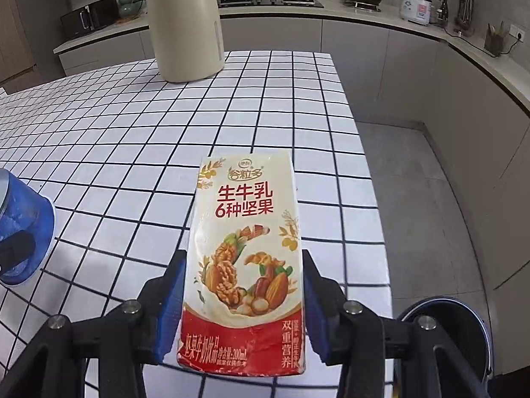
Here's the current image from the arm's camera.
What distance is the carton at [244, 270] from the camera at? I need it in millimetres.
Its depth is about 102 millimetres.

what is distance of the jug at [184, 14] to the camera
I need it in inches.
Estimated at 13.5 inches.

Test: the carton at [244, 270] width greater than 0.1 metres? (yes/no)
No.

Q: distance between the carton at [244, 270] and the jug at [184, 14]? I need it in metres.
Approximately 0.402 metres.

